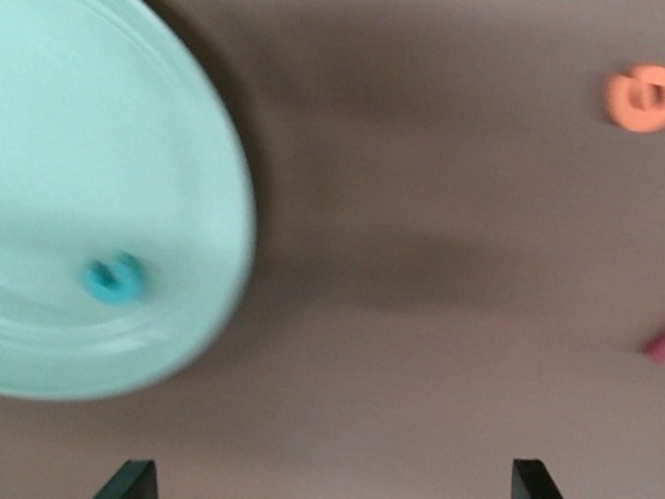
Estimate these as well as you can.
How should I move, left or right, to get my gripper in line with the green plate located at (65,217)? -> left
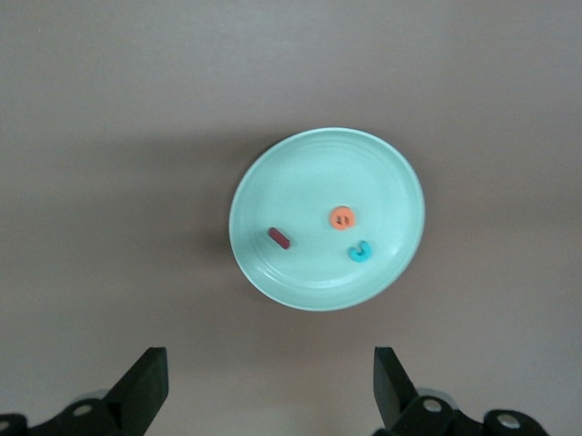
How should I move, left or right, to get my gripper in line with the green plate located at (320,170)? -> right
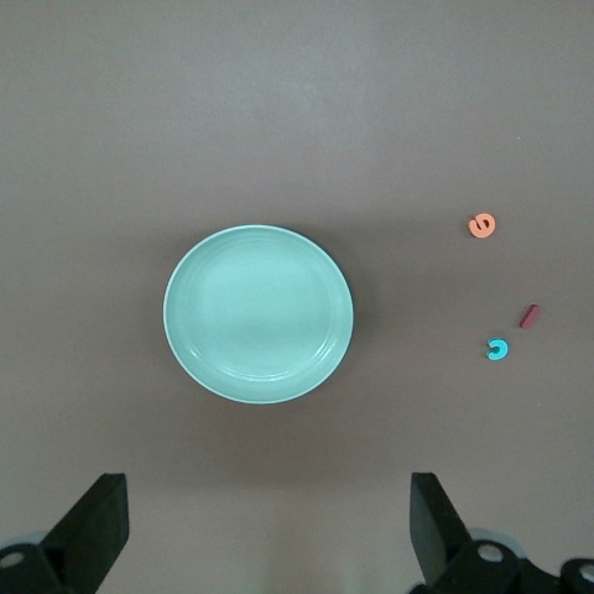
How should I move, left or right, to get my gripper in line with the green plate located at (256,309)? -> left
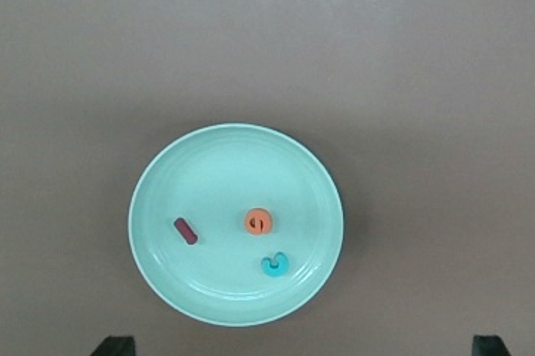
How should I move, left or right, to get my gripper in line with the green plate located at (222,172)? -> left
